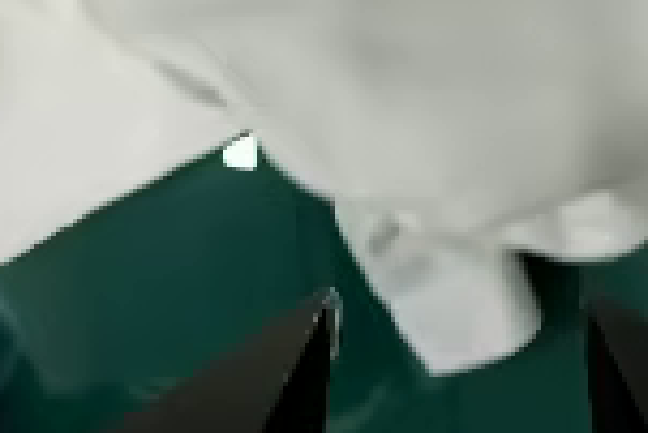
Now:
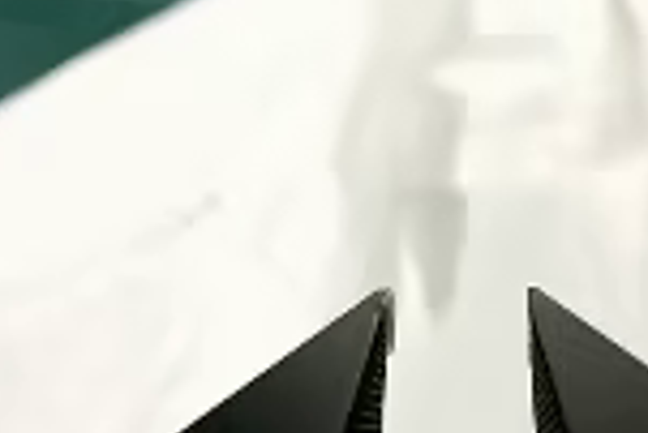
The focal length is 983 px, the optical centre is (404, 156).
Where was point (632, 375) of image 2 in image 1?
on the gripper
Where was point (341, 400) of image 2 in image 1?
on the gripper
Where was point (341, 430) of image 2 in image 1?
on the gripper
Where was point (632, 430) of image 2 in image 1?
on the gripper
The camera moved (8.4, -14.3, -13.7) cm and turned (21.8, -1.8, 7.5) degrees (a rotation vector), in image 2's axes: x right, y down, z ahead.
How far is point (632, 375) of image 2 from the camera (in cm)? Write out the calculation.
In image 1: it moves with the camera, so can't triangulate
Depth ≈ 15.2 cm
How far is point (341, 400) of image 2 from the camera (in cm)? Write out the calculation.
In image 1: it moves with the camera, so can't triangulate
Depth ≈ 15.2 cm
